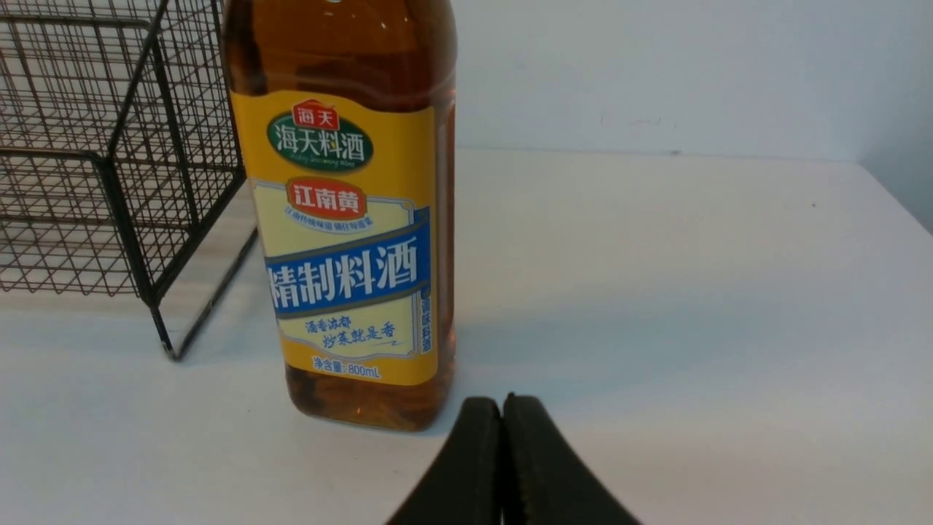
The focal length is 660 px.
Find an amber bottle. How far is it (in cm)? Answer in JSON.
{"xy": [338, 63], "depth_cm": 21.4}
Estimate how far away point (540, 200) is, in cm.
52.1
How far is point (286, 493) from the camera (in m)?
0.294
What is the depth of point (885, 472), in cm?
31.7
